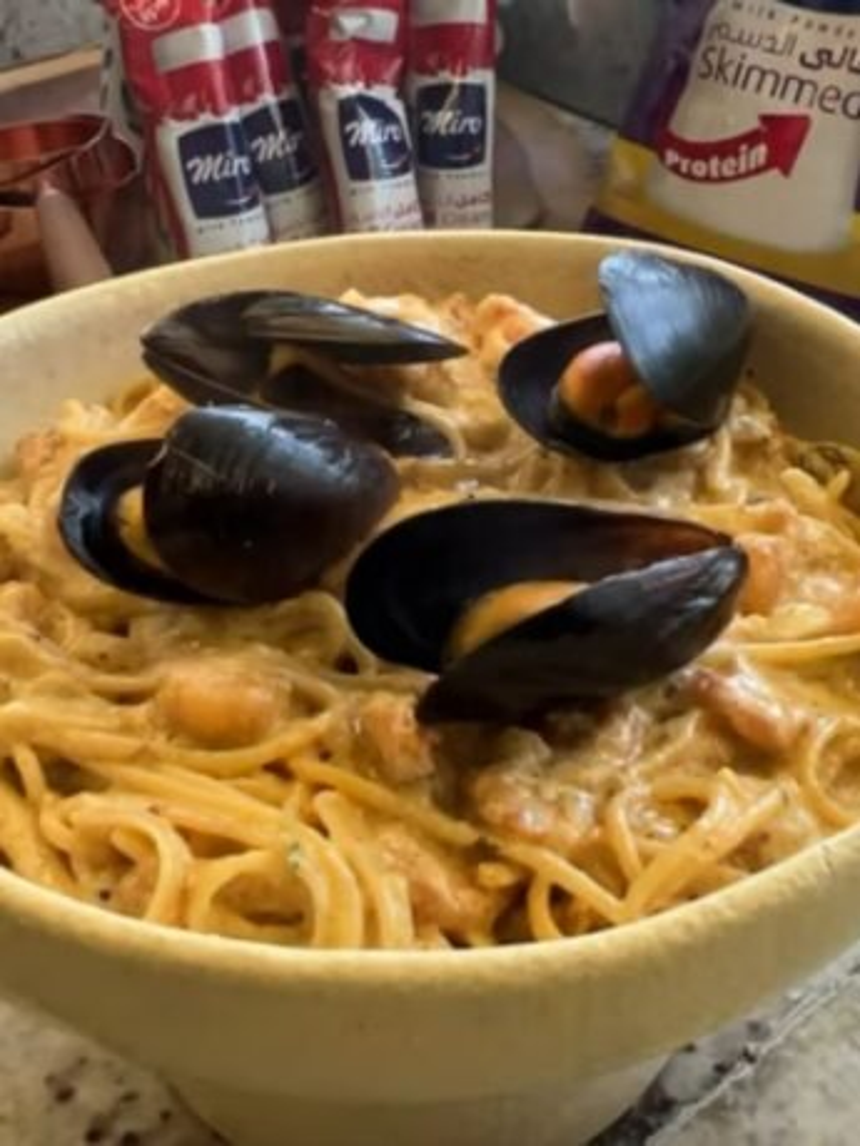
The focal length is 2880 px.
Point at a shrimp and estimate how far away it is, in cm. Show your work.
Position in the image: (220, 703)
Edges: (158, 693), (282, 708)
Size in the image = sqrt((282 - 158)^2 + (708 - 693)^2) = 125 px
Actual size: about 2.1 cm
Depth = focal length * actual size / size in the image = 2880 * 2.1 / 125 = 48.4 cm
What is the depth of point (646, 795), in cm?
48.1
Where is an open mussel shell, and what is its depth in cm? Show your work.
Position in the image: (562, 641)
Edges: (347, 611), (736, 591)
Size in the image = sqrt((736 - 347)^2 + (611 - 591)^2) = 390 px
Actual size: about 6.5 cm
Depth = focal length * actual size / size in the image = 2880 * 6.5 / 390 = 48.0 cm
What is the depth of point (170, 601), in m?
0.510
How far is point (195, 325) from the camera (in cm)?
55.4
